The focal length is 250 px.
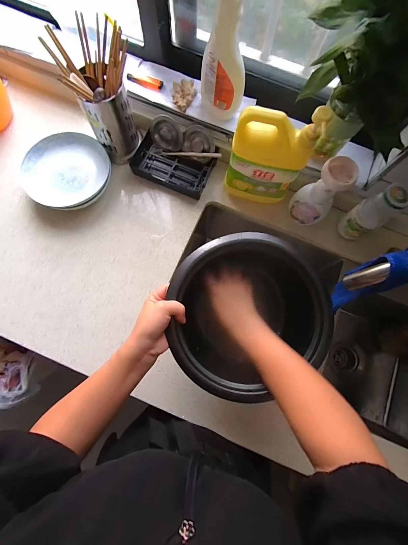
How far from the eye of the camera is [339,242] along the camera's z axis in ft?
1.971

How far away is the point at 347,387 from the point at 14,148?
1.154 meters

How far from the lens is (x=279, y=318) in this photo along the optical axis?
19.16 inches

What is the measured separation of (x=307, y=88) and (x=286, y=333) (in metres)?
0.459

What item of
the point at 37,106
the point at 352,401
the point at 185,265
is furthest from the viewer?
the point at 352,401

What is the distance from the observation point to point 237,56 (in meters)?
0.465

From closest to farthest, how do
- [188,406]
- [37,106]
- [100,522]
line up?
[100,522], [188,406], [37,106]

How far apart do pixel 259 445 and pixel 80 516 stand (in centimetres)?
38.5

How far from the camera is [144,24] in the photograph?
1.787 feet

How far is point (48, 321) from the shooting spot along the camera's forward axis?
55.4 cm

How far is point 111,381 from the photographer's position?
338 mm

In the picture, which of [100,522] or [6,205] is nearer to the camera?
[100,522]

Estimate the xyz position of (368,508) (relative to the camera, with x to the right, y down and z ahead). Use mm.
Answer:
(133, 192, 206)

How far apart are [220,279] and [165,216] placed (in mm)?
266

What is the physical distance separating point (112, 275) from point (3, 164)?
406 millimetres

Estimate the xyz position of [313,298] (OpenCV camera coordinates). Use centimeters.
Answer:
(16.3, 3.9, 38.0)

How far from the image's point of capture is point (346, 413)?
27.8 cm

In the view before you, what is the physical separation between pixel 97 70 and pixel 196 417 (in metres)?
0.732

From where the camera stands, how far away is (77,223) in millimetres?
601

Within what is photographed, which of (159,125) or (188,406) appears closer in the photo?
(188,406)

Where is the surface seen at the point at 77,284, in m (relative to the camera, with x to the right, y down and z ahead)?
(-0.285, 0.028, 0.573)

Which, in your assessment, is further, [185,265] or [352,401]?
[352,401]

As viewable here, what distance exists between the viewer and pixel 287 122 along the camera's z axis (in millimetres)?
425
